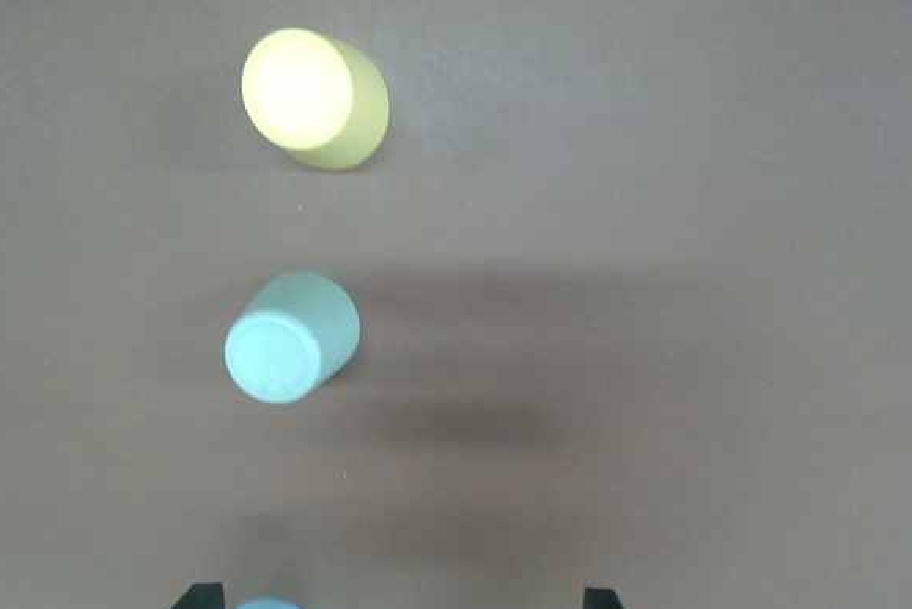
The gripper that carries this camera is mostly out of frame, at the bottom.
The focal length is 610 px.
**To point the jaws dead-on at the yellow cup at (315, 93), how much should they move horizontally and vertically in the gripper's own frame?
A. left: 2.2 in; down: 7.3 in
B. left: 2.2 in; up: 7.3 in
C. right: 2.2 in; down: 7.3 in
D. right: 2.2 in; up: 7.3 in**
B.

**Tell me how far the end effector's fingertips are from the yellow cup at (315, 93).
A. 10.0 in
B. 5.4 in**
A.

